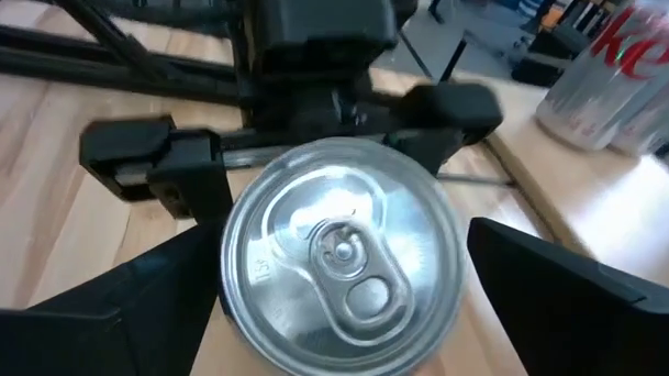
left or right for the Diet Coke can at (619,73)
A. left
B. right
Answer:
B
Is the lid less than 1 cm from the gripper's fingertips?
A. No
B. Yes
Answer:
A
How far is the Diet Coke can at (619,73) from the tool's pointing line, up or down, in the wrist camera image?
A. 3.3 cm down
B. 3.3 cm up
Answer:
B
I'd like the distance from the camera to the Diet Coke can at (619,73).
A. 26.3 cm
B. 12.2 cm
Answer:
A
